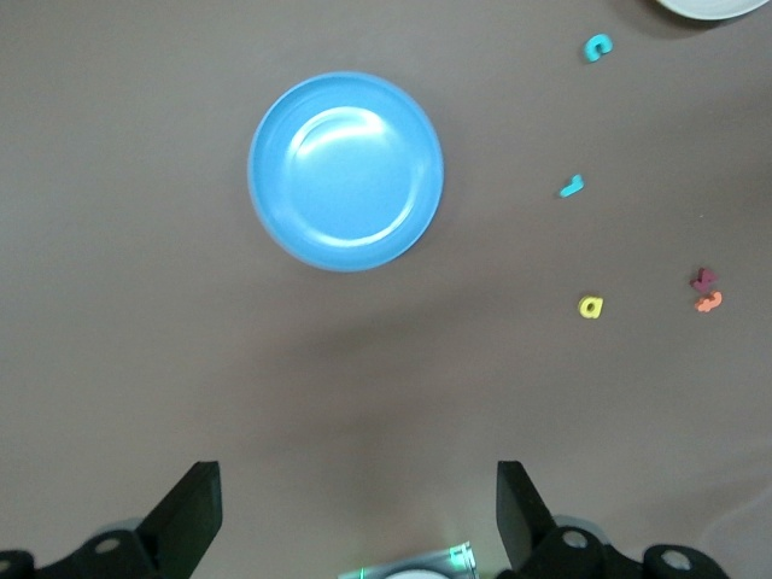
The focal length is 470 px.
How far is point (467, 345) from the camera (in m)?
0.565
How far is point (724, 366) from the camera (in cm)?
59.7
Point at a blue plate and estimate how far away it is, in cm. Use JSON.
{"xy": [344, 168], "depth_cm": 49.2}
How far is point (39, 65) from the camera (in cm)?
45.2
